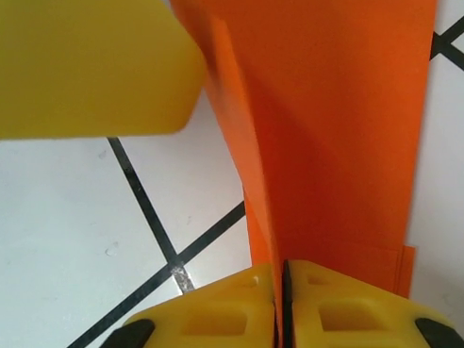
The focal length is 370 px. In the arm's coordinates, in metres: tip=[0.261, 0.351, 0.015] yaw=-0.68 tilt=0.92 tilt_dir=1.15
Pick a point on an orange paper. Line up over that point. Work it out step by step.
Orange paper: at (315, 41)
Going straight down, the gripper lands at: (290, 283)
Error right in the picture ≈ 0.012 m
Error up in the picture ≈ 0.071 m
Picture right, in the arm's axes = (cos(yaw), sin(yaw)) = (cos(-0.68), sin(-0.68)) = (0.778, -0.629)
Picture up, in the arm's axes = (-sin(yaw), cos(yaw)) = (0.629, 0.778)
Move = error right × picture right + error up × picture up = 0.012 × (0.778, -0.629) + 0.071 × (0.629, 0.778) = (0.054, 0.048) m
Target = tip + move = (0.261, 0.351) + (0.054, 0.048) = (0.315, 0.399) m
Distance to move = √(0.054² + 0.048²) = 0.072 m
Lined up before moving (within 0.02 m)? 0.072 ≥ 0.02, so no
